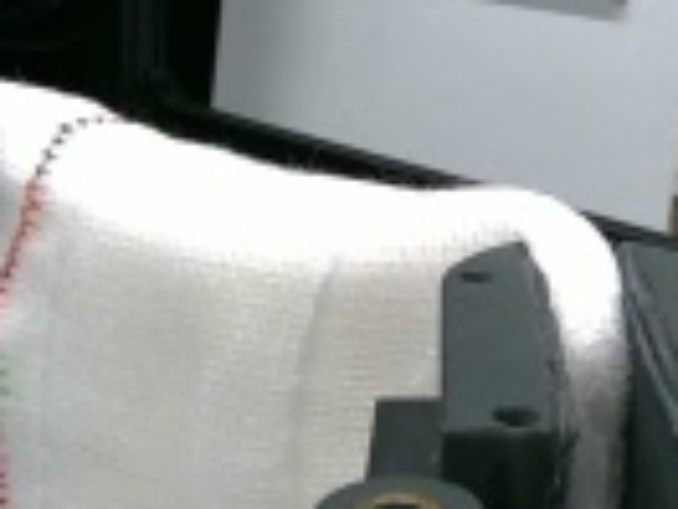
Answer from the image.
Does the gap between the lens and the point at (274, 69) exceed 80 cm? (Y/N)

Y.

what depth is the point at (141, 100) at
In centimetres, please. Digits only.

157.0

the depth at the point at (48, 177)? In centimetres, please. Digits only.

17.4

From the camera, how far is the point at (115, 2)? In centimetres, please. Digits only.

152.9

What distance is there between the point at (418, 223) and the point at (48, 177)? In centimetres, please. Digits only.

7.4

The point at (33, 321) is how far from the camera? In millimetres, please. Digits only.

174

